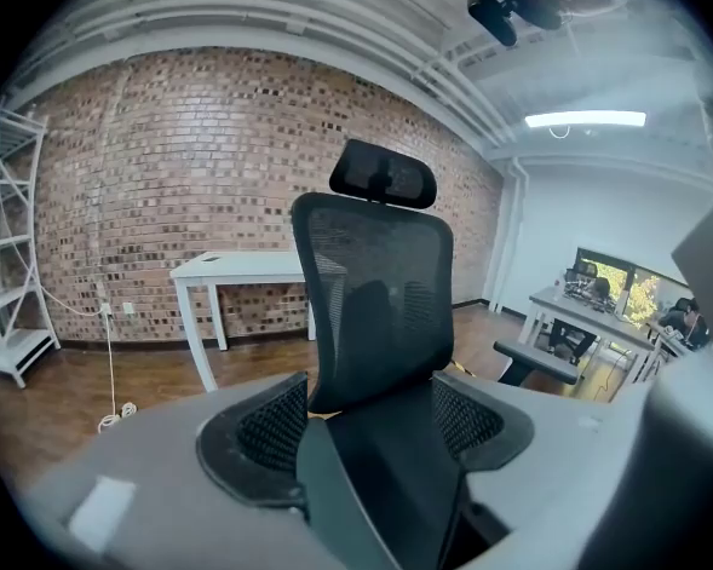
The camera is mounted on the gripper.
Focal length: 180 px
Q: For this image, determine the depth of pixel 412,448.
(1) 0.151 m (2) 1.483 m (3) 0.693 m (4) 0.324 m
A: (4) 0.324 m
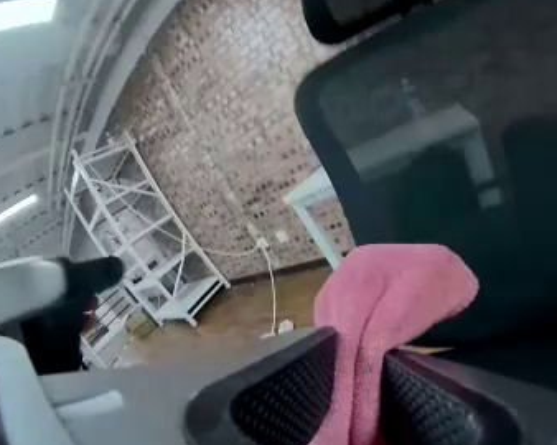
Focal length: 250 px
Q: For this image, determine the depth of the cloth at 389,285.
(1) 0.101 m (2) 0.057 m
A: (1) 0.101 m
